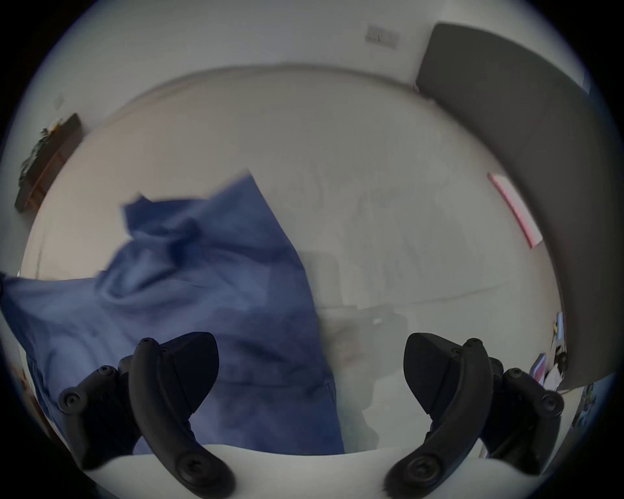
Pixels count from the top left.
Prompt: What distance separates the spot at (x=425, y=204) from the spot at (x=397, y=274), in cm? Round it.
Response: Roughly 11 cm in a straight line.

Prompt: is the spot at (x=411, y=275) further away than 7 cm from cam
Response: yes

Prompt: Which one's further back, the spot at (x=363, y=130) or the spot at (x=371, y=367)?
Response: The spot at (x=363, y=130) is deeper.

Prompt: How far away does the spot at (x=354, y=201) sit from the point where this was shot, in cm? Round it.
Response: It's about 18 cm away.

Prompt: Is it more than 30 cm from the camera to the spot at (x=283, y=161)?
Response: no

